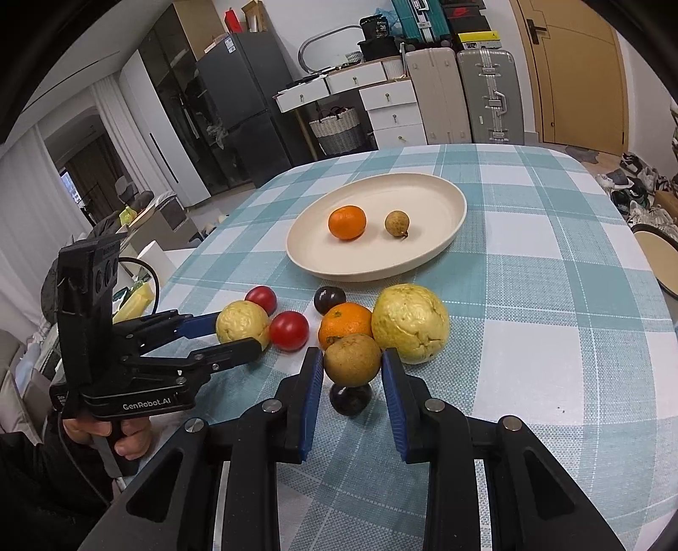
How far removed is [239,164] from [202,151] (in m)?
0.58

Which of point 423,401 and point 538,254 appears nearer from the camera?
point 423,401

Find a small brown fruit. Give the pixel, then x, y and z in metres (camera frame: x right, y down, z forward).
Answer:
(353,359), at (0.001, 0.031, 0.119)

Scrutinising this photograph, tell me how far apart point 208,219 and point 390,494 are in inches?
110.92

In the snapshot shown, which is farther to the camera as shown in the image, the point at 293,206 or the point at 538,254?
the point at 293,206

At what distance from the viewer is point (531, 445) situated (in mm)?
52

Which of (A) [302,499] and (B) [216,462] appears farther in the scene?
(A) [302,499]

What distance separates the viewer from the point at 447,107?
1.32m

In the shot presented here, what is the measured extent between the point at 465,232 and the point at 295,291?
19.3cm

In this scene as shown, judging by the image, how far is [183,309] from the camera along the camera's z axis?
1.059ft

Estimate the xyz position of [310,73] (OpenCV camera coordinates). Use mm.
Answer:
(-350, -1884, 1610)

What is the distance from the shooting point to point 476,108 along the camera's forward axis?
3.983 ft

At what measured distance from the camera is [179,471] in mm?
49

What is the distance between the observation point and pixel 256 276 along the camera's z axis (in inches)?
12.38

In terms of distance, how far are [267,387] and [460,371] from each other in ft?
0.49

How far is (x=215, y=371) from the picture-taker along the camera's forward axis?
0.15 metres

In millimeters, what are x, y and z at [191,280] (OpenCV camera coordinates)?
(-266, -21, 373)

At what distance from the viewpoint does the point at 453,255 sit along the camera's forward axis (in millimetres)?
236
